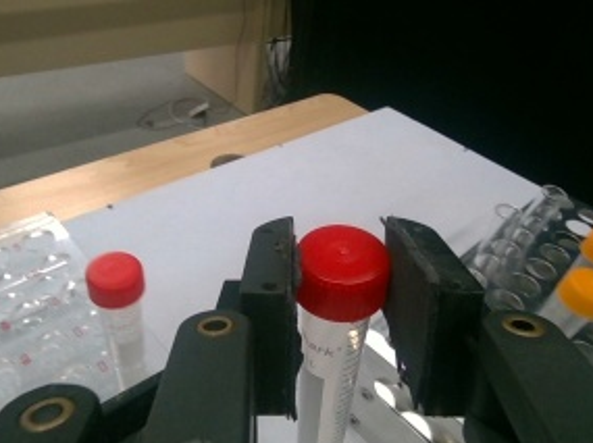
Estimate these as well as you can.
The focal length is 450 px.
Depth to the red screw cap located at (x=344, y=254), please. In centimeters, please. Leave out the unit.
9.7

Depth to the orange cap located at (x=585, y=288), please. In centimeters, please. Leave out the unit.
19.0

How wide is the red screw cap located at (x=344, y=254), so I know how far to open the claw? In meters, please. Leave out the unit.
0.018

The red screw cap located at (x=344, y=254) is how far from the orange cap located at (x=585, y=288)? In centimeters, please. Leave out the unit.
14.7

